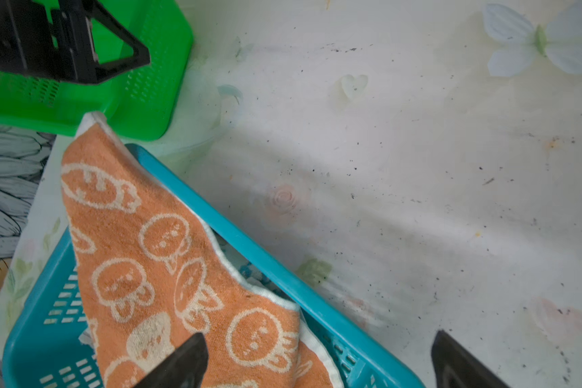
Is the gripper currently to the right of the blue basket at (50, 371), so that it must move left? Yes.
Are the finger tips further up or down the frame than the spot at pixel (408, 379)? Up.
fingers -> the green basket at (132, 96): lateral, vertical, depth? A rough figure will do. 9 inches left; 3 inches up; 10 inches forward.
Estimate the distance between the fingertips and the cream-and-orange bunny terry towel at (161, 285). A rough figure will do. 8 inches.
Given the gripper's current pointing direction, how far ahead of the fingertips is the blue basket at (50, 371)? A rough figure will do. 4 inches.
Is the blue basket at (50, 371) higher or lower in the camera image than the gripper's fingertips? Lower.
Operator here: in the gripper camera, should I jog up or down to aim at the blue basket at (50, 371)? Down.
